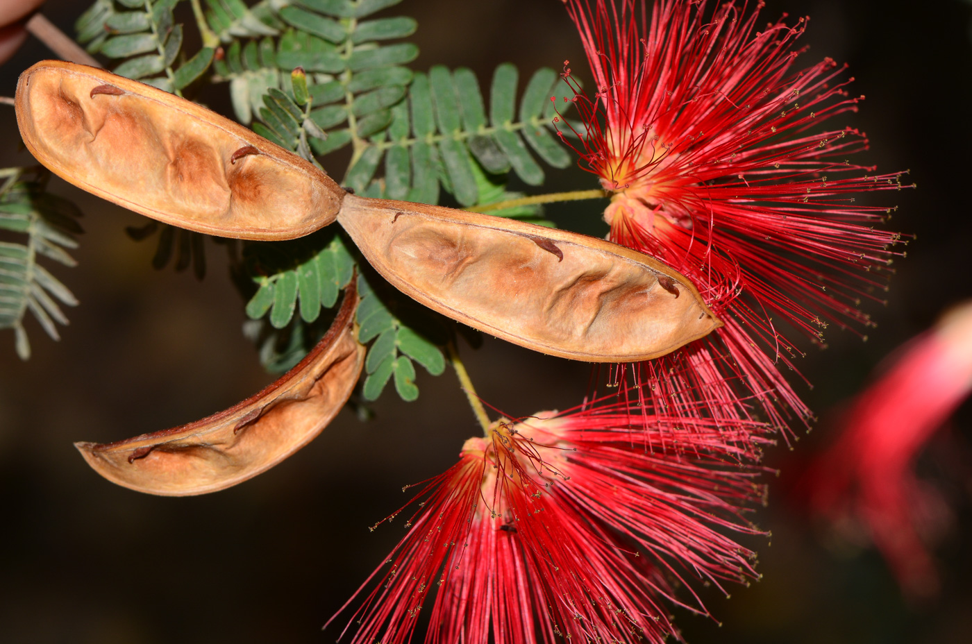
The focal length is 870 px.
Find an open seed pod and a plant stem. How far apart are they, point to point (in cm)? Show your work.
Open seed pod: pixel (391, 236), depth ≈ 9.8 cm
Plant stem: pixel (541, 200), depth ≈ 11.1 cm
Difference in the image plane ≈ 1.9 cm
Depth difference = 11.1 - 9.8 = 1.3 cm
Straight-line distance = √(difference in the image plane² + depth difference²) = √(1.9² + 1.3²) = 2.3 cm
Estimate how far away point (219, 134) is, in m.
0.097
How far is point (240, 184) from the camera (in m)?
0.099
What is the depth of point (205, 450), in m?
0.108
